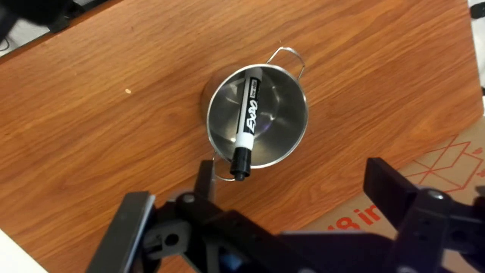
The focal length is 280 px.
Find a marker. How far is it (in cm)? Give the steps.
Position in the image: (246, 123)
Opposite edges: (239, 180), (252, 67)
Apparent size = sqrt((252 - 239)**2 + (180 - 67)**2) = 114 px
True size ~ 10.9 cm
Depth = focal length * true size / apparent size = 280 * 10.9 / 114 = 26.8 cm
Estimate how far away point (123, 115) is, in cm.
28.5
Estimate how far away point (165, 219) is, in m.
0.110
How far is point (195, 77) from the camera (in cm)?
29.0
